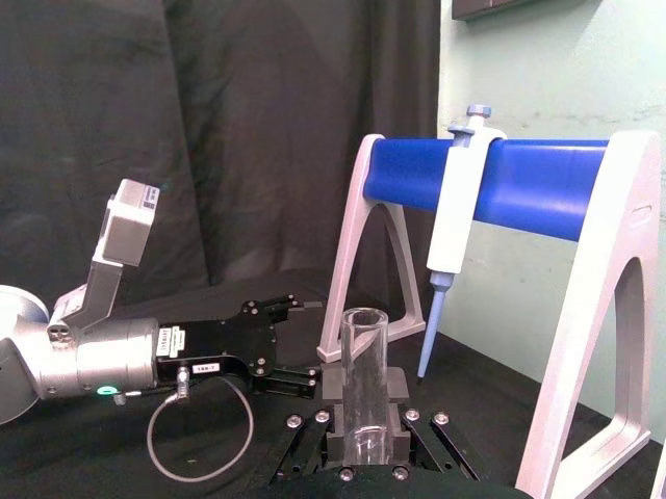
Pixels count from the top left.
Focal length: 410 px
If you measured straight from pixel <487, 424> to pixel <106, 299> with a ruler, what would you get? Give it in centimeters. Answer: Around 37.4 centimeters.
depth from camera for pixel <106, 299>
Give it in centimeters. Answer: Around 28.3 centimeters.
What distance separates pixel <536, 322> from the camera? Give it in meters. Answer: Around 0.794 meters.
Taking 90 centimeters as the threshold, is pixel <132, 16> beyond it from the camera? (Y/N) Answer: N.
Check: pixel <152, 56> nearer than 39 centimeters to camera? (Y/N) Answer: N.
